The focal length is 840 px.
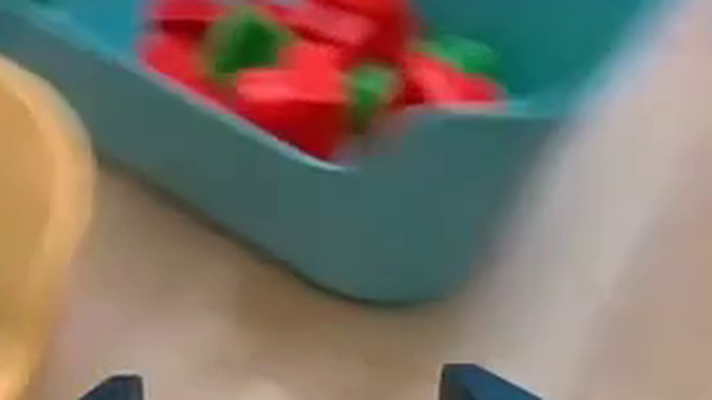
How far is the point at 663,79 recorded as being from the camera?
47.2cm

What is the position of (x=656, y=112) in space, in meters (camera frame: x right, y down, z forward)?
(0.144, -0.041, 0.452)

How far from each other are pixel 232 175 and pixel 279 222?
2.4 centimetres

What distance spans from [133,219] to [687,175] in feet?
0.840

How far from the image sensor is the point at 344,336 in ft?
1.051

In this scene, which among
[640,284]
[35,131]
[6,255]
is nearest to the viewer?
[35,131]

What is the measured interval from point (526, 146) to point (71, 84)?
6.84 inches

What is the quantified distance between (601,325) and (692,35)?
8.80 inches

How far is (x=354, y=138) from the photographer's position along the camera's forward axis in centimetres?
34.6

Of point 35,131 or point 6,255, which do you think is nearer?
point 35,131

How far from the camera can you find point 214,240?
1.115ft

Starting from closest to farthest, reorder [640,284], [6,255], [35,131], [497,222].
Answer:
[35,131] → [6,255] → [497,222] → [640,284]

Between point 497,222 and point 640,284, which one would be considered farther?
point 640,284

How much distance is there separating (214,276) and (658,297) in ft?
0.596

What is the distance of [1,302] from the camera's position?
26.6cm

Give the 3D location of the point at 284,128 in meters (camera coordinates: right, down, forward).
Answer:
(-0.028, -0.027, 0.322)

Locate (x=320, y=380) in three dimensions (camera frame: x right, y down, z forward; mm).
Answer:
(-13, 66, 304)

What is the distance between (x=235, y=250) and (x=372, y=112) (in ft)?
0.261

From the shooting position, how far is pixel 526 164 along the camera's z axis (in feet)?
0.898

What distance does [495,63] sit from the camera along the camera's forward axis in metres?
0.412

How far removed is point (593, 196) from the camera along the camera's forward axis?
40.2 centimetres

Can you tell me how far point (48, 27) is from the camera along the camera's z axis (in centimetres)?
30.2

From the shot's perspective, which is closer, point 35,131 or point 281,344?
point 35,131
